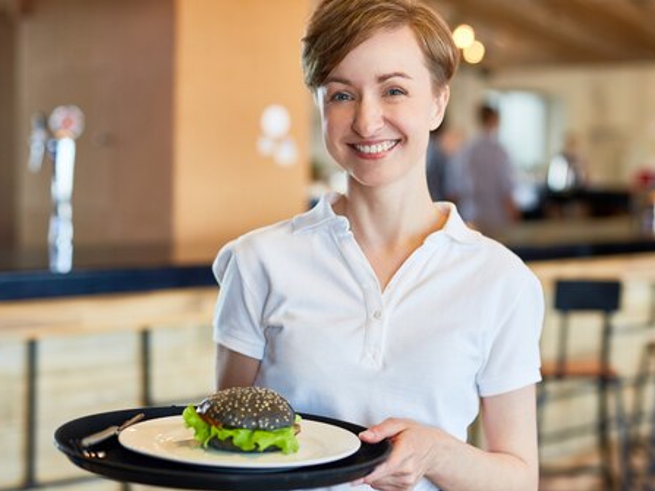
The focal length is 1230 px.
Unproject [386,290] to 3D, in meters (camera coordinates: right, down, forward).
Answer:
(0.07, 0.06, 1.54)

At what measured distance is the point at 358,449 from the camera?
1344 mm

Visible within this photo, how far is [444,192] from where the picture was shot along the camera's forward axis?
9.12m

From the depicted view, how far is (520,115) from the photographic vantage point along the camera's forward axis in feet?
77.9

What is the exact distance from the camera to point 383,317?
1510 millimetres

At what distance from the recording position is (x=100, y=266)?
4004mm

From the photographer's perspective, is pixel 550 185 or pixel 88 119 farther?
pixel 550 185

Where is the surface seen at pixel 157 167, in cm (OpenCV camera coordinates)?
(-91, -42, 659)

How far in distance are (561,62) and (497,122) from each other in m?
11.8

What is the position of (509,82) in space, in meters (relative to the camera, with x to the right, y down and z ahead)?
(3.38, -3.02, 22.65)

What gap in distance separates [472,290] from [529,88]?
72.1 feet

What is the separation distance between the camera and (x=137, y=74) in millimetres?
6630

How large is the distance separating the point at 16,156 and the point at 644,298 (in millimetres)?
4482

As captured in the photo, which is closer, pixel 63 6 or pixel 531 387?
pixel 531 387

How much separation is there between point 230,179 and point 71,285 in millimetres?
2937

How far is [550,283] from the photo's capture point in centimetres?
559

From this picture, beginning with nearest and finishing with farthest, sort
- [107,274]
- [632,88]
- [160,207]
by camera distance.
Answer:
[107,274] → [160,207] → [632,88]

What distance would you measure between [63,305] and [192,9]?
3022 millimetres

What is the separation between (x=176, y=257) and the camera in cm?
441

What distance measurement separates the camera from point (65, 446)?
1334mm

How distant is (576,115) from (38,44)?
17.3m

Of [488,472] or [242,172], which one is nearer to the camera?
[488,472]

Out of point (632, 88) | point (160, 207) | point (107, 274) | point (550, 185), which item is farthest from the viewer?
point (632, 88)
